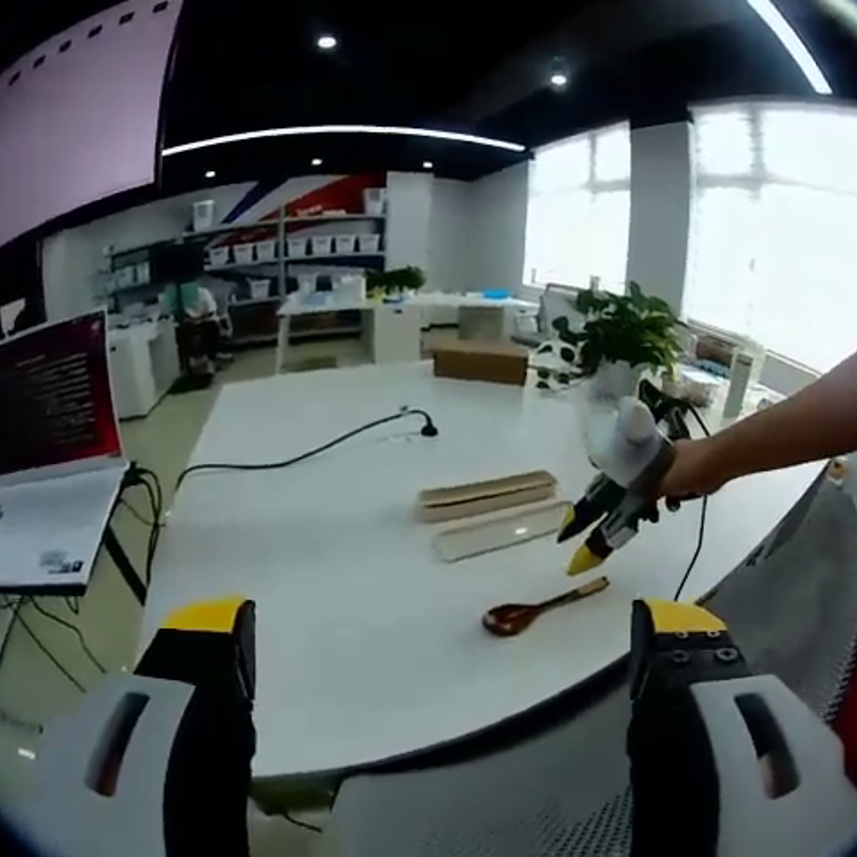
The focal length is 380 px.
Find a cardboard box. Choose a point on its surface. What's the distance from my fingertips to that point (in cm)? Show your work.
Where the fingertips would meet: pixel (452, 577), depth ≈ 12.4 cm
Cardboard box: pixel (470, 361), depth ≈ 117.8 cm
Forward = object depth - fingertip depth = 117.8 - 12.4 = 105.4 cm
Right of the fingertips ≈ 3.6 cm
Down from the fingertips ≈ -27.2 cm
Total distance = sqrt(forward^2 + right^2 + down^2) = sqrt(105.4^2 + 3.6^2 + (-27.2)^2) = 108.9 cm
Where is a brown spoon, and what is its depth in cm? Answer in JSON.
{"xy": [506, 620], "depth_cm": 37.8}
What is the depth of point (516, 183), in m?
4.525
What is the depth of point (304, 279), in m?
5.094
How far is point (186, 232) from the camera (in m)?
4.461
